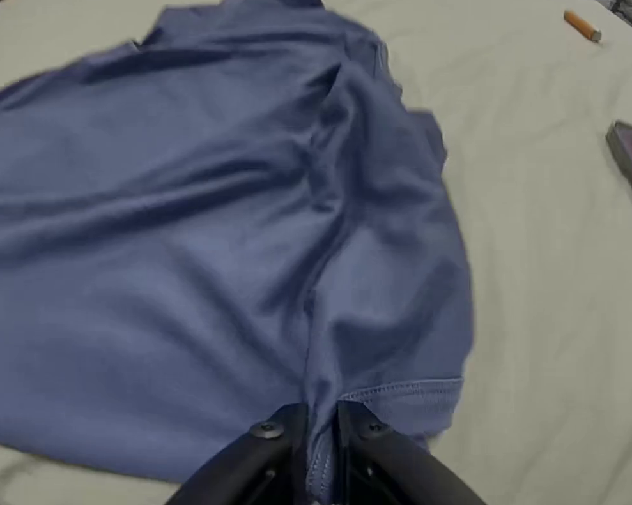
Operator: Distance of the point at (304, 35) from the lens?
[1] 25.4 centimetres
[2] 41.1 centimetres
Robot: 1
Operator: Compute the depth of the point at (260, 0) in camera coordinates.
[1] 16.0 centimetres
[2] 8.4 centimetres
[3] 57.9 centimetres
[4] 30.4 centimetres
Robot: 4
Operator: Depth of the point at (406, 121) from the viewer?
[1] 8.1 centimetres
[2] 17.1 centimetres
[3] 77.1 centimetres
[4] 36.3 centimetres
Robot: 2
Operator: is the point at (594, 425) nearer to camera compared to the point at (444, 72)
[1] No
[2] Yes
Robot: 2
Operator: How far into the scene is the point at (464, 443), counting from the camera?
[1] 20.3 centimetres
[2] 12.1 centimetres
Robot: 2
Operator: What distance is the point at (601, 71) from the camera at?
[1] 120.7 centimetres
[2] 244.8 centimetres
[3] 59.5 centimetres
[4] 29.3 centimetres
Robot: 4
